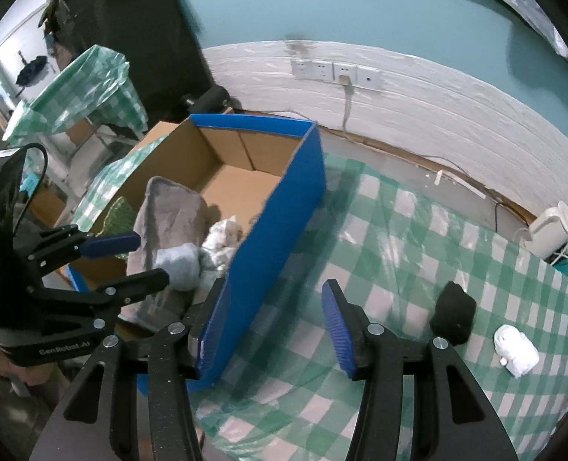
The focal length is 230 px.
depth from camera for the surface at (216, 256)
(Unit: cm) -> 24.5
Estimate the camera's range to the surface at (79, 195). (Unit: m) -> 1.146
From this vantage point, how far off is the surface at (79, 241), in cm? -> 13.1
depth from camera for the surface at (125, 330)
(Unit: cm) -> 18.9
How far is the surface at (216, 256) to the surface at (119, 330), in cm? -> 14.1
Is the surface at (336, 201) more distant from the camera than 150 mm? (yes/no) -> yes
